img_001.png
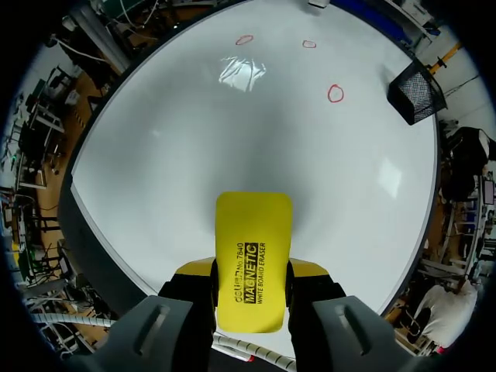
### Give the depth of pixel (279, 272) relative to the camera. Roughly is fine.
88 millimetres

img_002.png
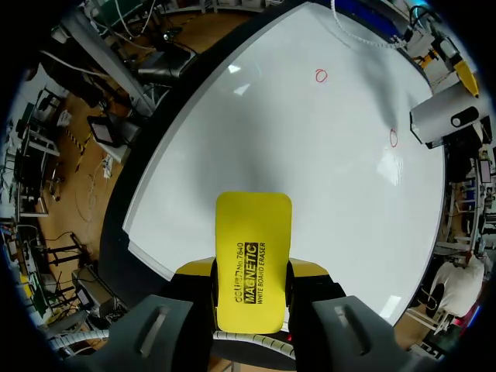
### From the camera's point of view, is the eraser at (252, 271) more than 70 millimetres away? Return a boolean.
true

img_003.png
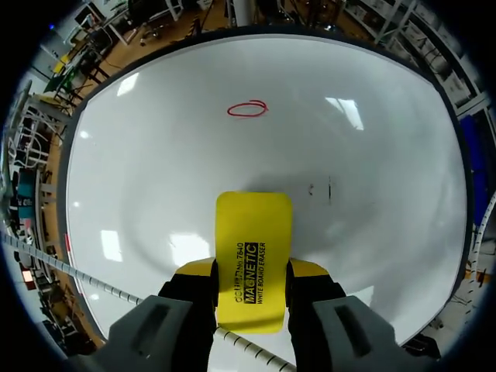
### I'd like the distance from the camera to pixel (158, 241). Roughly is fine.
143 millimetres

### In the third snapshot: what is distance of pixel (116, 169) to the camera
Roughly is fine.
156 millimetres

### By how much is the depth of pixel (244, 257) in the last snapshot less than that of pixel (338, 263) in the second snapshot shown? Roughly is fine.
92 millimetres

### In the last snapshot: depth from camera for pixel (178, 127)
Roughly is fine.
154 millimetres

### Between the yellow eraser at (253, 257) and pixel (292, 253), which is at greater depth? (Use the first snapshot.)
pixel (292, 253)

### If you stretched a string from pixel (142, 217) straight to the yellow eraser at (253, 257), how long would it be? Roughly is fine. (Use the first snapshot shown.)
145 millimetres

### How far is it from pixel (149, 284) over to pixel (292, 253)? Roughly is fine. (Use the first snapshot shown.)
176 millimetres

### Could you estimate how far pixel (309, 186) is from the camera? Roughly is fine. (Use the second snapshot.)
191 millimetres

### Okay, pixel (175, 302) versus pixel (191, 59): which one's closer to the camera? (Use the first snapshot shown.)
pixel (175, 302)

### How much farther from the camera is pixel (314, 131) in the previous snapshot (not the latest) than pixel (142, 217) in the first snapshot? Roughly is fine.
40 millimetres

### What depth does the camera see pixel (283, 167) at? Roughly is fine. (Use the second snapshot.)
192 millimetres

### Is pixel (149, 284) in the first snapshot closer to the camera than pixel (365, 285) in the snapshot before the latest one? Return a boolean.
true

